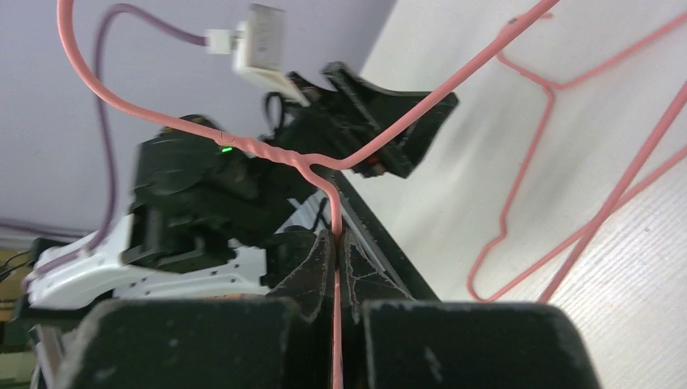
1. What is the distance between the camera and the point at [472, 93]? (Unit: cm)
41.1 cm.
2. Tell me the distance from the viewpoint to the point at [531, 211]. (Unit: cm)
The point at [531, 211] sits about 33.5 cm away.
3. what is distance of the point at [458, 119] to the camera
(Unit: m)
Close to 0.422 m.
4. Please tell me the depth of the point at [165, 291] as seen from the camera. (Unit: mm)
The depth is 415 mm.
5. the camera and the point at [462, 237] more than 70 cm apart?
Nope.
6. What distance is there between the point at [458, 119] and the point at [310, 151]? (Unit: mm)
Just about 233 mm.
